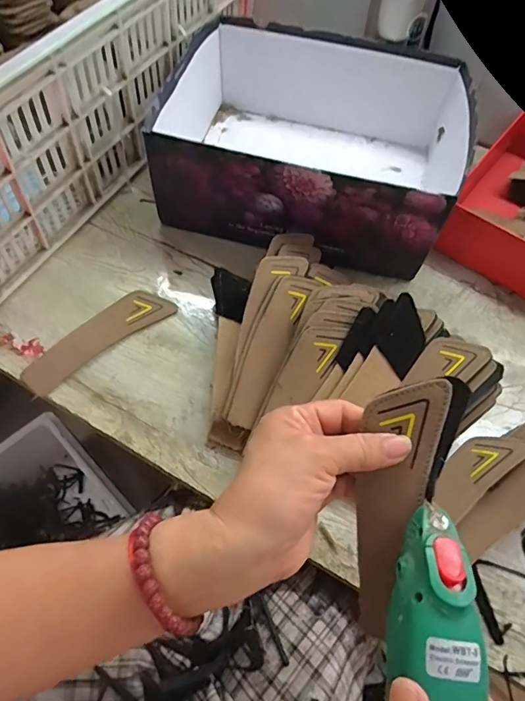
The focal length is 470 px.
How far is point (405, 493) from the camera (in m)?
0.27
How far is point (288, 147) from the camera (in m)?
0.50
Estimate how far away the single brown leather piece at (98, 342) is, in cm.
46.2
